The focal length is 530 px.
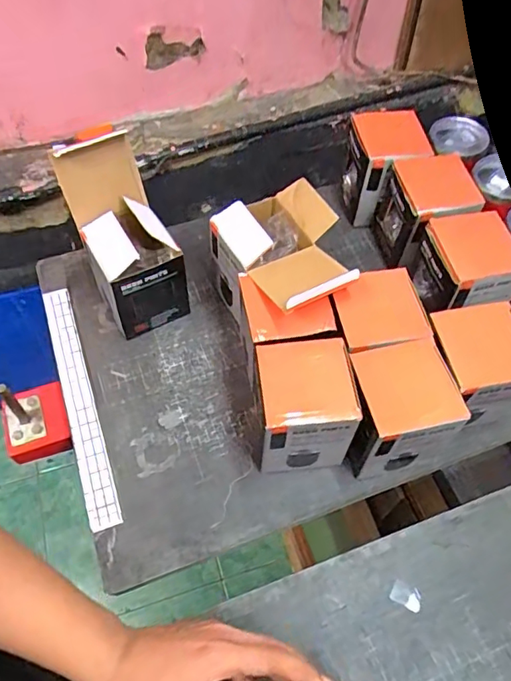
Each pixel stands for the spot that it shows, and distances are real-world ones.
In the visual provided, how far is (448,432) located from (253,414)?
0.215 m

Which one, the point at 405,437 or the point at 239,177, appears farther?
the point at 239,177

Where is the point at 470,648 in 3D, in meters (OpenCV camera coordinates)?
(0.199, 0.286, 0.494)

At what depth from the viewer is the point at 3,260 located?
43.09 inches

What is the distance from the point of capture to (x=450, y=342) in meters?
0.533

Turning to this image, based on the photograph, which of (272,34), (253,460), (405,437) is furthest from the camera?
(272,34)

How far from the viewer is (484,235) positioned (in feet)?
1.999

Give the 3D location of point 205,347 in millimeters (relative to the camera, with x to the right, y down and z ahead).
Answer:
(-62, 9, 663)

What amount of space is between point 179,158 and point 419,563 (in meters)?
0.819

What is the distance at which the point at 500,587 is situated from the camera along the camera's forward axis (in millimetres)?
521

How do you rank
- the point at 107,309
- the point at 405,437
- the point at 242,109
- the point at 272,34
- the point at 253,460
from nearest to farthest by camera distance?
the point at 405,437 < the point at 253,460 < the point at 107,309 < the point at 272,34 < the point at 242,109

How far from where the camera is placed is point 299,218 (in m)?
0.606

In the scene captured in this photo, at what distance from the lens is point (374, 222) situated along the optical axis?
0.747 m

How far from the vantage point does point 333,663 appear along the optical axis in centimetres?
48.8

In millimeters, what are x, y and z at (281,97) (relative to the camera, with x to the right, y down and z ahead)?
(54, -501, 1099)

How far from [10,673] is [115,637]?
2.89 inches

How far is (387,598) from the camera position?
0.517 metres

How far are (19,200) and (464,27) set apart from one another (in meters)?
0.954

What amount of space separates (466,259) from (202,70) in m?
0.681

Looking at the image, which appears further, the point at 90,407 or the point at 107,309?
the point at 107,309

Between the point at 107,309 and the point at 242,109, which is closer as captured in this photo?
the point at 107,309

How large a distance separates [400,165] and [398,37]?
0.556 metres

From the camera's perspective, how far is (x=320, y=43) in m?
1.036
